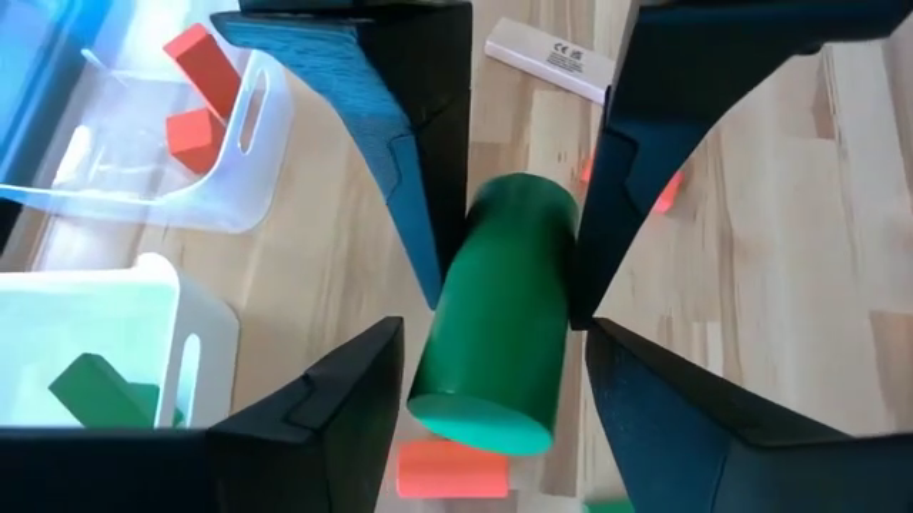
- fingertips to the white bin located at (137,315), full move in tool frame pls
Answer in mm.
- left: 224 millimetres / down: 83 millimetres / forward: 175 millimetres
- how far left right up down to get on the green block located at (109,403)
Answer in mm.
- left: 204 millimetres / down: 105 millimetres
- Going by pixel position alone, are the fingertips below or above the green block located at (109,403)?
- above
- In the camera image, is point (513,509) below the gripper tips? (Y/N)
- Y
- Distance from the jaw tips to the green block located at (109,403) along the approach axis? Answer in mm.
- 113 millimetres
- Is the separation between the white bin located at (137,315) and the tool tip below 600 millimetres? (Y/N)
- Y
